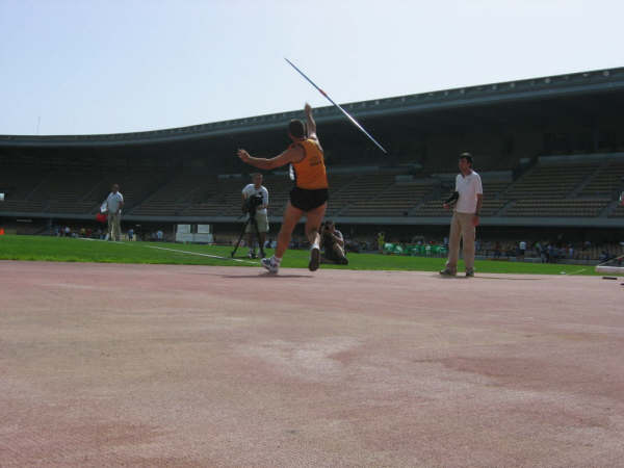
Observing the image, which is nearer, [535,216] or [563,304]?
[563,304]

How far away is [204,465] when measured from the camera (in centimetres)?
145

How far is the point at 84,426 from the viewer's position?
166cm

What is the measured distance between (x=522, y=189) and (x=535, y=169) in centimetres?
277

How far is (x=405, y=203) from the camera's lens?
1548 inches

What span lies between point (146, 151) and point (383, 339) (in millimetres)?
56634

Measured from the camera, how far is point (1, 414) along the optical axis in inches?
68.1

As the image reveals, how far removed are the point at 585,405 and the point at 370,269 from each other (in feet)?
29.6

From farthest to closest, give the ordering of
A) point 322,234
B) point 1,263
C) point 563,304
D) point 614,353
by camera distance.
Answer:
point 322,234 > point 1,263 > point 563,304 > point 614,353

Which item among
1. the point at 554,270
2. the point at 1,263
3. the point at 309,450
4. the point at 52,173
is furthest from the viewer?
the point at 52,173

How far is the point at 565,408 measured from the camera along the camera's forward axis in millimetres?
2041

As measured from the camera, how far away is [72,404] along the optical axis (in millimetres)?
1855

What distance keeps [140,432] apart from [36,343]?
4.26 feet

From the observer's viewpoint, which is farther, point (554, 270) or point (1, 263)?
point (554, 270)

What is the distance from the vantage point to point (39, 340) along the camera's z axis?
2.79 meters

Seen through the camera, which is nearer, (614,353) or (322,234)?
(614,353)

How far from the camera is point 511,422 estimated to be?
1.86m

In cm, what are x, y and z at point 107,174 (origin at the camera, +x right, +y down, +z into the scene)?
(-1868, -547, 5947)

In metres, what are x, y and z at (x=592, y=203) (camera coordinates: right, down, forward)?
(13.59, -1.49, 31.53)

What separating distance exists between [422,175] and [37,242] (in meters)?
30.5

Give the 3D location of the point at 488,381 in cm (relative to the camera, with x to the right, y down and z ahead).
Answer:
(65, 54, 239)

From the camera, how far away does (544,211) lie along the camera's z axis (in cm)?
3272

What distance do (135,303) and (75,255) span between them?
280 inches
